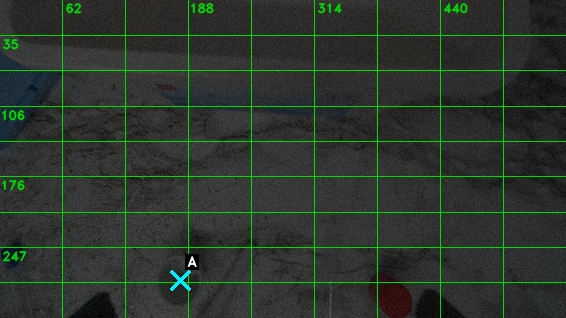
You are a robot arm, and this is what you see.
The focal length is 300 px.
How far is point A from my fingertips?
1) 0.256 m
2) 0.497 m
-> 1
